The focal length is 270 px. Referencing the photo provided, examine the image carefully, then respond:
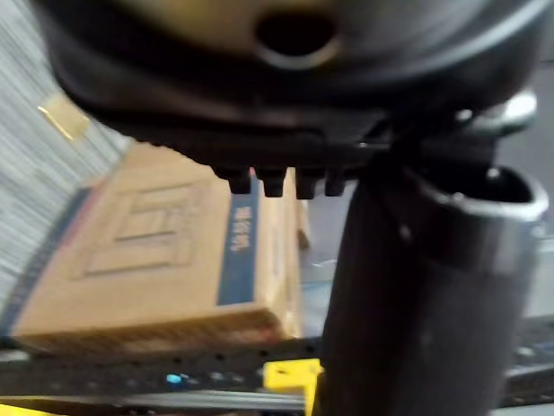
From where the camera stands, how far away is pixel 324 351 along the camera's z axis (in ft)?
0.284

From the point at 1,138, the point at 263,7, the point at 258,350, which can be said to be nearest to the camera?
the point at 263,7

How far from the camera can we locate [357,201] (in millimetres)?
71

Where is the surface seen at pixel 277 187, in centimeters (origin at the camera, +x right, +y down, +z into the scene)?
(0.1, -0.8, 11.0)

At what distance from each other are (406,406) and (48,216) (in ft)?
3.087

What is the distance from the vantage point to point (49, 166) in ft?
2.566

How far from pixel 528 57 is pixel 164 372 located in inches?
16.06

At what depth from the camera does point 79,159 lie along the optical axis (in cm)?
88.5

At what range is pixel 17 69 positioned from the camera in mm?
741

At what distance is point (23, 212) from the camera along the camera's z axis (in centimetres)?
69.1

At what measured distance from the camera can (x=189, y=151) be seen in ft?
0.207

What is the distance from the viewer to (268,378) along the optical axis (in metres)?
0.301

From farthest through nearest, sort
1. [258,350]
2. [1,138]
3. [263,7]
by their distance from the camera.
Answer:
[1,138] → [258,350] → [263,7]

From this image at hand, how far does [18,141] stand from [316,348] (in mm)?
867

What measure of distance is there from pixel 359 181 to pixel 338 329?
42mm

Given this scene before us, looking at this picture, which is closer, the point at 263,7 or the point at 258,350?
the point at 263,7

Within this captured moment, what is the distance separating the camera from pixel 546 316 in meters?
0.270

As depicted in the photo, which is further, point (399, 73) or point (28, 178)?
point (28, 178)

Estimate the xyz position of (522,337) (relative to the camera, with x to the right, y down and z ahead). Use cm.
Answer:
(26.3, 13.9, 26.4)

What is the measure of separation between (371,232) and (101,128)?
45.73 inches

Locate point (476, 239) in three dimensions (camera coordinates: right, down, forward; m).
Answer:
(0.032, 0.005, 0.041)

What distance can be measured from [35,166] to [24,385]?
1.906 feet

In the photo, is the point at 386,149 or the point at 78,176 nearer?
the point at 386,149
